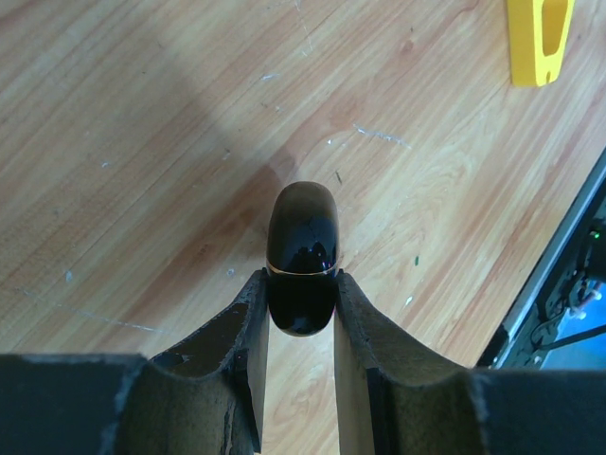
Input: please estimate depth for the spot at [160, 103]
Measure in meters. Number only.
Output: 0.129
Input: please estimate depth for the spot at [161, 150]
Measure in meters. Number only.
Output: 0.132
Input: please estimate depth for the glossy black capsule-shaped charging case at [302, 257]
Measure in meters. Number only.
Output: 0.118
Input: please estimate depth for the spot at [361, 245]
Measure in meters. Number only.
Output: 0.208
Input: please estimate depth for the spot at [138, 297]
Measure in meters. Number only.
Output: 0.140
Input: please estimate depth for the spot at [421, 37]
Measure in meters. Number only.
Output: 0.198
